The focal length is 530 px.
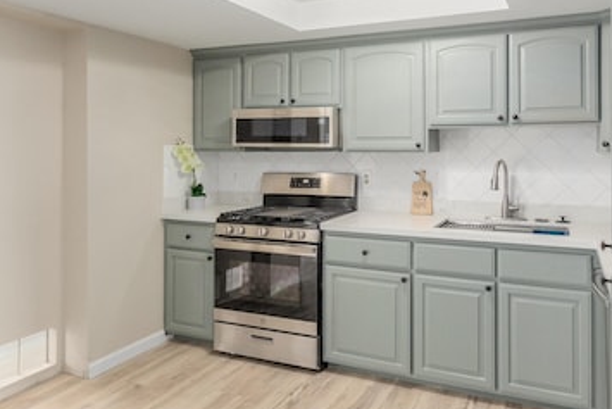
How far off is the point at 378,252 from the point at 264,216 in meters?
0.84

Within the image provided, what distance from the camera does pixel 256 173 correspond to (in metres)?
4.20

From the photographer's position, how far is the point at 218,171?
4.36 m

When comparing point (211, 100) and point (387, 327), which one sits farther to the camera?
point (211, 100)

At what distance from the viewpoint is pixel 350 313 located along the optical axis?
3240 mm

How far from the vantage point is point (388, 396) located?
3.06 meters

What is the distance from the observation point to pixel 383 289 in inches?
123

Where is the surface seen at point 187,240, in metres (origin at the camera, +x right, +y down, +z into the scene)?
(-0.82, 0.24, 3.80)

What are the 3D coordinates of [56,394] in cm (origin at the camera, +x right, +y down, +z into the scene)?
(-139, 104, 317)

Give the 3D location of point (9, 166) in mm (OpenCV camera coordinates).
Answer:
(-1671, -228, 3066)

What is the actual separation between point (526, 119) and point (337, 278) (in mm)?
1457

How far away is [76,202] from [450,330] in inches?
91.7

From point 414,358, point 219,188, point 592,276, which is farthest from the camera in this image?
point 219,188

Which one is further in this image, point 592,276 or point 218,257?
point 218,257

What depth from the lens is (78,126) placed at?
325 centimetres

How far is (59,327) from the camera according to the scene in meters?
3.45

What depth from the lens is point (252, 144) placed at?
376 centimetres

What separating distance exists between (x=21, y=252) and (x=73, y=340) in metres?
0.63

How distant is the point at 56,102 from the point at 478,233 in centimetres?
263

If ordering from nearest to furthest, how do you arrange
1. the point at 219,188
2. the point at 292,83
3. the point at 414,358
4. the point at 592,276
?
1. the point at 592,276
2. the point at 414,358
3. the point at 292,83
4. the point at 219,188

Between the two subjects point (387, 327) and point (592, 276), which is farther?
point (387, 327)

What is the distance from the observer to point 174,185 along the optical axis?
3.98 m

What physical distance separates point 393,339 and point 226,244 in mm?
1219
